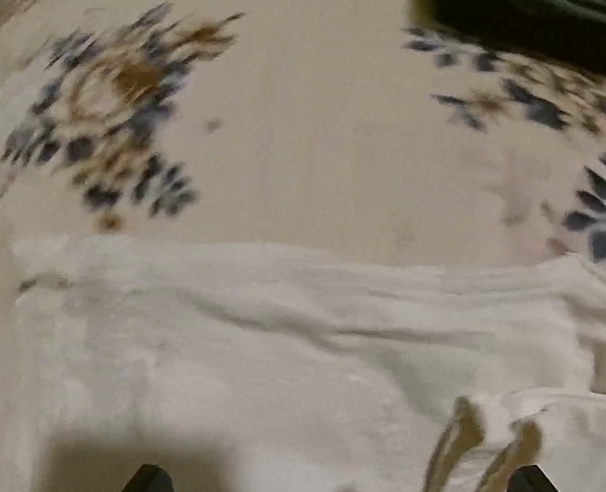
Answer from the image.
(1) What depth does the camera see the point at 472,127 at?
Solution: 10.4 inches
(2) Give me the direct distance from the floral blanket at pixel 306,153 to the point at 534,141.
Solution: 6.2 inches
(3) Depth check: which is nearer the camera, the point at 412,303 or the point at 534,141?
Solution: The point at 412,303
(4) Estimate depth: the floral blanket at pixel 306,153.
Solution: 10.1 inches
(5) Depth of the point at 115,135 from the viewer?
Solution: 10.8 inches
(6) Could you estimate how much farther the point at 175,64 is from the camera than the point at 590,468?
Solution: 5.2 inches
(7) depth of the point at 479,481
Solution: 6.8 inches
